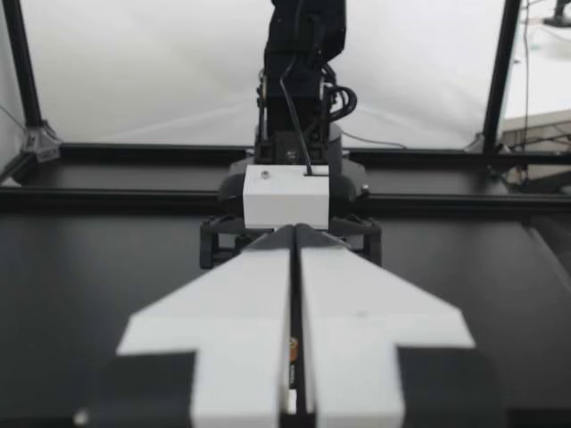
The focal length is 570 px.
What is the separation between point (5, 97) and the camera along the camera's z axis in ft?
2.80

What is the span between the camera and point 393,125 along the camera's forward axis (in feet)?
3.11

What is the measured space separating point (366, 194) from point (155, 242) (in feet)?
0.92

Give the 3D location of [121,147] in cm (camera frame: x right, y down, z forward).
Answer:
(-28.9, -10.1, 90.7)

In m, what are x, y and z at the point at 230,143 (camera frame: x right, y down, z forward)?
(-0.122, -0.115, 0.962)

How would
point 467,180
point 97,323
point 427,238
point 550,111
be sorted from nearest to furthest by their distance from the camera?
point 97,323 < point 427,238 < point 467,180 < point 550,111

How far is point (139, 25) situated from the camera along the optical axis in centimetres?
86.7

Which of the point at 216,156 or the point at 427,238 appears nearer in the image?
the point at 427,238

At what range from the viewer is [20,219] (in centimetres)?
73.6

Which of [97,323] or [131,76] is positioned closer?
[97,323]

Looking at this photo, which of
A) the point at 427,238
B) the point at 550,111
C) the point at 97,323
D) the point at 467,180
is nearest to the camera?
the point at 97,323

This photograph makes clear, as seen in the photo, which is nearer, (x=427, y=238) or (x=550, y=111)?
(x=427, y=238)

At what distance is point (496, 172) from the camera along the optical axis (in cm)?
87.0

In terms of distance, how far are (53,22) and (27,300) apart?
1.546 feet

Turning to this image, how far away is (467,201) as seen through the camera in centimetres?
76.3

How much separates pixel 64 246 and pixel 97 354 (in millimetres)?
201

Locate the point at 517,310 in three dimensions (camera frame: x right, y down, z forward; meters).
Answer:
(0.222, 0.103, 0.587)

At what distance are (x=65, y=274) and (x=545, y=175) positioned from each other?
0.72 meters

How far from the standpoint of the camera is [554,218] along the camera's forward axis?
0.75m

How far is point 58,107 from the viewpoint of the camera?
924mm

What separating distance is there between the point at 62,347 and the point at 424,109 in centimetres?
65.4

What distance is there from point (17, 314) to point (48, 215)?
0.20m

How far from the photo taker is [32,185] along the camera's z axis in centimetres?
82.9
